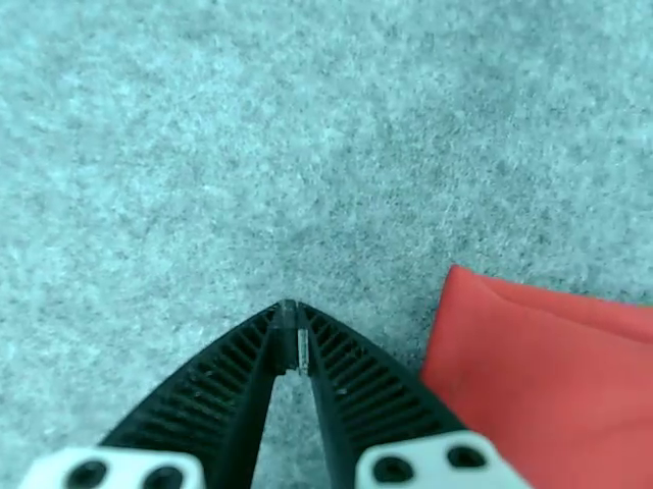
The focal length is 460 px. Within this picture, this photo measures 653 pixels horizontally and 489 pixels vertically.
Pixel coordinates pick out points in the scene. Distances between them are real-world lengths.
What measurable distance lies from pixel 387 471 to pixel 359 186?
0.073m

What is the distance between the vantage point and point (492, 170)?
13.2 cm

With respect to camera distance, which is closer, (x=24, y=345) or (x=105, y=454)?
(x=105, y=454)

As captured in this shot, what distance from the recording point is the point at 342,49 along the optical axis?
0.121 meters

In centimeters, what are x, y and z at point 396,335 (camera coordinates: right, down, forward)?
(2.4, 2.8, 13.4)

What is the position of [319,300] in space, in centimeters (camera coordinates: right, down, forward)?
(0.2, 1.7, 12.9)

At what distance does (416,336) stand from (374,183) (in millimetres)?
46

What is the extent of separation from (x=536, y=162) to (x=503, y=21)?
0.040 meters

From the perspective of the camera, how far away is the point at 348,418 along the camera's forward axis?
3.39 inches

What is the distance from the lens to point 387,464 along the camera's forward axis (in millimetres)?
74

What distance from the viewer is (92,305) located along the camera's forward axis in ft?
0.392

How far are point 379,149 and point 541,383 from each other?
78 millimetres

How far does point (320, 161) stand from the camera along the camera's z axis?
12.4cm

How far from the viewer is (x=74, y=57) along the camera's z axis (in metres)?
0.112

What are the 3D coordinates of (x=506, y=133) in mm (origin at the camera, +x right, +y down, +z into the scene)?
(54, -30, 132)

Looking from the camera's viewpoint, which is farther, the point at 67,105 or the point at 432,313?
the point at 432,313

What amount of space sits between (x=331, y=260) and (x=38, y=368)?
0.081m

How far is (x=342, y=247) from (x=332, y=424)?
0.173 feet

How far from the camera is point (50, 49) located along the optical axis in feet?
0.366

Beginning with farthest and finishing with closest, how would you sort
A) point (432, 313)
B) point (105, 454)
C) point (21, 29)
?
point (432, 313) > point (21, 29) > point (105, 454)

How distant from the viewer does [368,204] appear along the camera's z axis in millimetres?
127

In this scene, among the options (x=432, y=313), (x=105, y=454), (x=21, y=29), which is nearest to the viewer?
(x=105, y=454)
